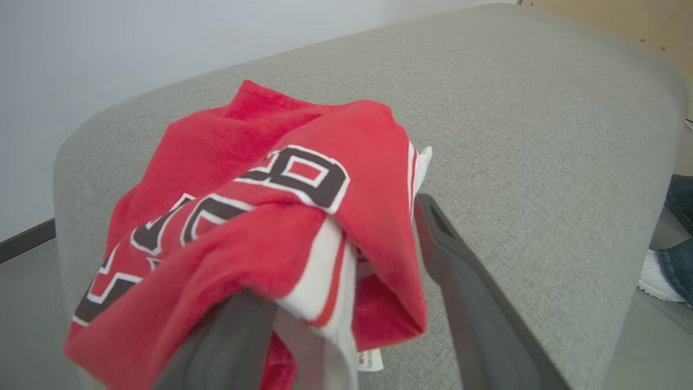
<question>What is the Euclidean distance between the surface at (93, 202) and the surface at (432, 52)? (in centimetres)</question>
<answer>About 44.1 centimetres</answer>
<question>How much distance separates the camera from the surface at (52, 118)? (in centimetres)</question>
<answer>About 48.0 centimetres</answer>
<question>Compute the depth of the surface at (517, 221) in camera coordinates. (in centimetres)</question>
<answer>About 22.7 centimetres</answer>
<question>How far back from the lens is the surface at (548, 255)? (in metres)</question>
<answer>About 0.210 metres</answer>
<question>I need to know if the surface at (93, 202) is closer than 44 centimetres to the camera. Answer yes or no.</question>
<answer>Yes</answer>
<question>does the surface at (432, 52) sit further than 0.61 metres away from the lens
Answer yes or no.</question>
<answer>No</answer>
